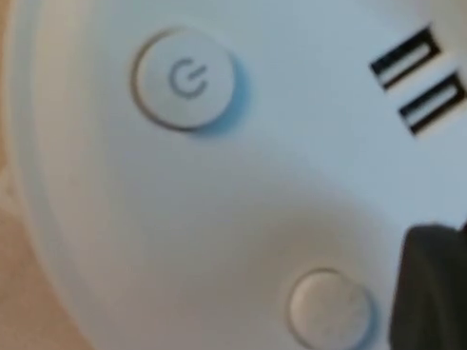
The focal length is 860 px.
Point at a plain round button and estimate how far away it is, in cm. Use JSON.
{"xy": [329, 310], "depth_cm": 13.1}
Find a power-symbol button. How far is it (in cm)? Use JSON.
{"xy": [186, 79], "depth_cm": 12.9}
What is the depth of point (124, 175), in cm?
12.9
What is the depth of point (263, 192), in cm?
13.1
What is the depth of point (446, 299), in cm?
9.8
